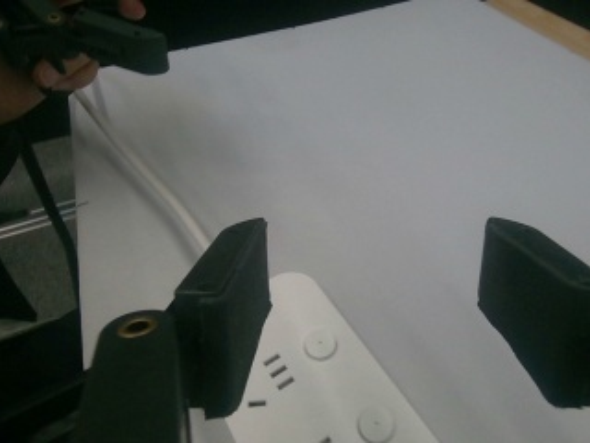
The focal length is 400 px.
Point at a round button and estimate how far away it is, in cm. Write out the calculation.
Pixel: (377, 419)
Edge pixels: (358, 424), (395, 424)
Size in pixels = 395 − 358 = 37 px
Real size ≈ 1.5 cm
Depth = focal length × real size / size in pixels = 400 × 1.5 / 37 = 16.2 cm
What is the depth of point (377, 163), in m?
0.315
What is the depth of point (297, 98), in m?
0.377
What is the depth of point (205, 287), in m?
0.069
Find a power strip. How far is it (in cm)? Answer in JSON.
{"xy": [325, 397], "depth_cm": 16.9}
